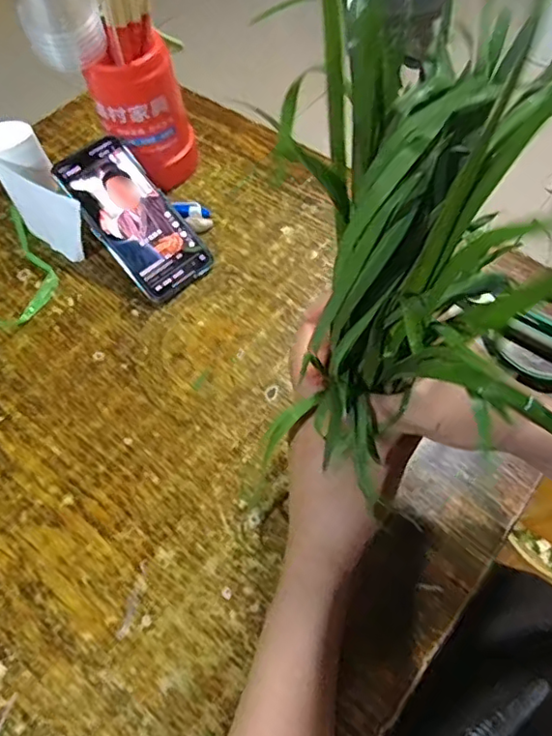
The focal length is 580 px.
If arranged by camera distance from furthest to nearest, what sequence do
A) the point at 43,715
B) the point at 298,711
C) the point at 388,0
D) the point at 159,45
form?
the point at 388,0
the point at 159,45
the point at 43,715
the point at 298,711

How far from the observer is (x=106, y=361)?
530 mm

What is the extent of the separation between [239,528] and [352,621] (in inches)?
4.00

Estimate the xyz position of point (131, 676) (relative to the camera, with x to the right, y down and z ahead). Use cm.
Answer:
(-9.6, 20.3, 41.1)

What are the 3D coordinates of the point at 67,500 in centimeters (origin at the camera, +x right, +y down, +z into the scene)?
(-16.5, 10.2, 47.2)

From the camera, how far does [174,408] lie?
50.2cm

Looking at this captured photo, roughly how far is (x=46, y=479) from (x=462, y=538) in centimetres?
32.6

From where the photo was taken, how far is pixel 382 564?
17.09 inches

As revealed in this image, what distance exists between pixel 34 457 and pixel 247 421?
17.9 centimetres

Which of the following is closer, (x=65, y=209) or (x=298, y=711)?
(x=298, y=711)

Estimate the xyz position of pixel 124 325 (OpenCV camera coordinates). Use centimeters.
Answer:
(-14.4, -4.2, 54.7)

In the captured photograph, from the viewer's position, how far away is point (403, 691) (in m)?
0.394

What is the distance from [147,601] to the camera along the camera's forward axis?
43.3 cm

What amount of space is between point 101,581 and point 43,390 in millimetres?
175

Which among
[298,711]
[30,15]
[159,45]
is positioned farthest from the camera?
[159,45]

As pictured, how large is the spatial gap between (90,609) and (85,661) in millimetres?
31

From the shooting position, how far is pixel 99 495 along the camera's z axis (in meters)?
0.471

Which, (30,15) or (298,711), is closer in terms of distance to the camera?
(298,711)

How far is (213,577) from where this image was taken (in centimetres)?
43.7

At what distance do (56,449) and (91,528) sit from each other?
2.97 inches

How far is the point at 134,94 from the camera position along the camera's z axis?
0.534 meters

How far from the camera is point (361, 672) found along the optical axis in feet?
1.337
